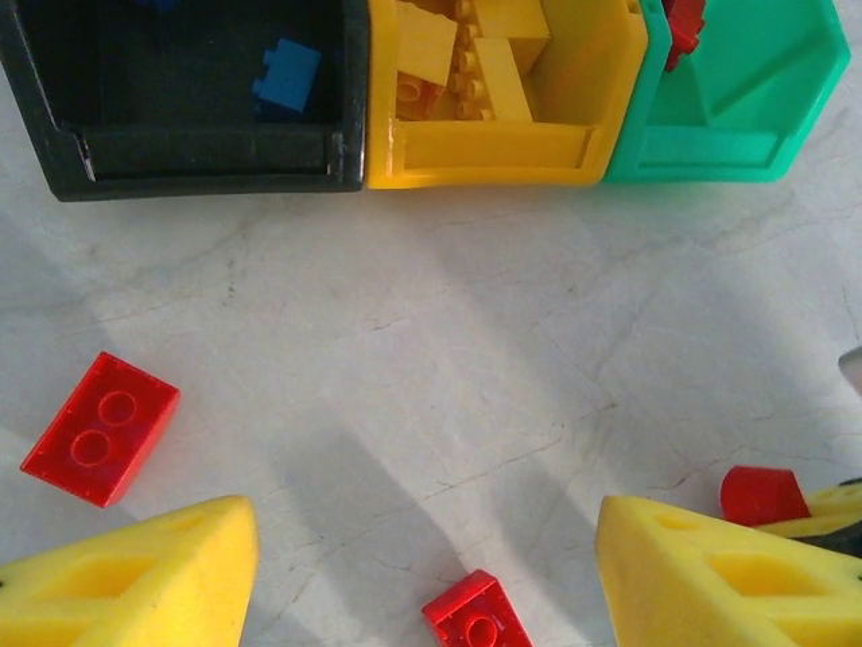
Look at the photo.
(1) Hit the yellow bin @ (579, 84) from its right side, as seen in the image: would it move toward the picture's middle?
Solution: yes
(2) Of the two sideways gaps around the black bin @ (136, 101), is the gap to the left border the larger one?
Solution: no
